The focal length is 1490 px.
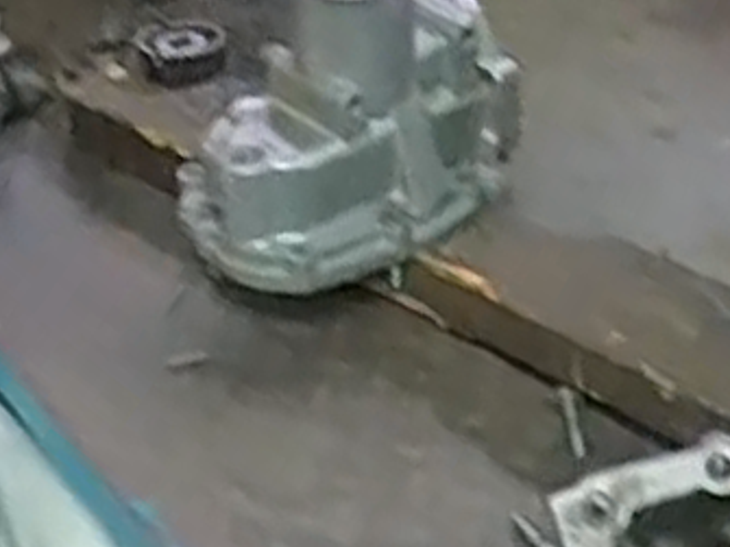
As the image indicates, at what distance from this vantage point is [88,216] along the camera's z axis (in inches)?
36.24

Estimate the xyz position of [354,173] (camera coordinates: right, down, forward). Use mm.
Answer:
(-6, -51, 765)

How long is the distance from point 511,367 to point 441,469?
0.262 ft

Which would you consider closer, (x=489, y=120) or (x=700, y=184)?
(x=489, y=120)

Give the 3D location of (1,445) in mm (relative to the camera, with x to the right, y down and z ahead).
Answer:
(-204, 96, 832)

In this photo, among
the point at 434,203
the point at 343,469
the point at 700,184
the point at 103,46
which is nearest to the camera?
the point at 343,469

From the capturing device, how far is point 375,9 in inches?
29.27

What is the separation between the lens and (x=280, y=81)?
79.0 cm

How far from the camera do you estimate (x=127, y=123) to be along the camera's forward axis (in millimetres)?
943

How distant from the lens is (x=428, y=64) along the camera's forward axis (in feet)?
2.555

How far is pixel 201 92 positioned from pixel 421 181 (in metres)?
0.249

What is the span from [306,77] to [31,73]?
1.124 feet

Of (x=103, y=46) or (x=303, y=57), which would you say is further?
(x=103, y=46)

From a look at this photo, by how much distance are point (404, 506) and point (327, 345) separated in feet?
0.440

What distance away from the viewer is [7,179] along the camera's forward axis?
3.133 feet

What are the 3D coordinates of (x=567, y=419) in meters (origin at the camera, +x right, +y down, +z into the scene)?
(0.099, 0.071, 0.727)

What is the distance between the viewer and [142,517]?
69.9 centimetres

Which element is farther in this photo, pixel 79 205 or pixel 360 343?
pixel 79 205

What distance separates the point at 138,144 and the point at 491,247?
0.859 feet

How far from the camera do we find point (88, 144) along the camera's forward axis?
951mm

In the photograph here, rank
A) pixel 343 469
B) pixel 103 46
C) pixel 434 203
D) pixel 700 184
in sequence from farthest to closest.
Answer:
pixel 103 46, pixel 700 184, pixel 434 203, pixel 343 469

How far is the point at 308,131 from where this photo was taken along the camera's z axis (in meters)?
0.791

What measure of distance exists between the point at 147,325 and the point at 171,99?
0.656 ft
